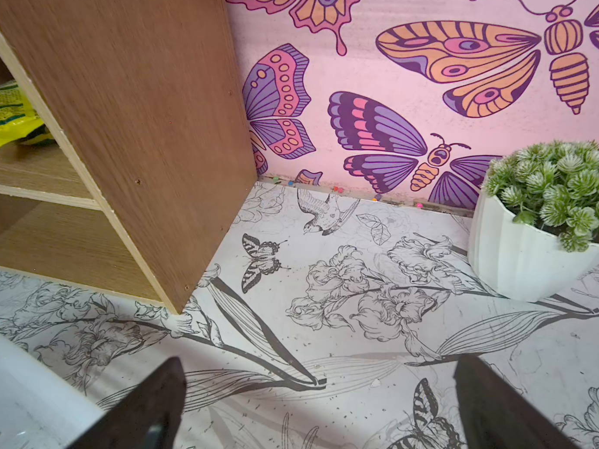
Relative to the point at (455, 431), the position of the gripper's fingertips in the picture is higher.
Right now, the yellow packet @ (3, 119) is 36.1 centimetres from the gripper tips.
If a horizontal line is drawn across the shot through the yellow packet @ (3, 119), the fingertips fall below it.
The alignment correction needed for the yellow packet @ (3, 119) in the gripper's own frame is 29.3 centimetres left and 3.6 centimetres up.
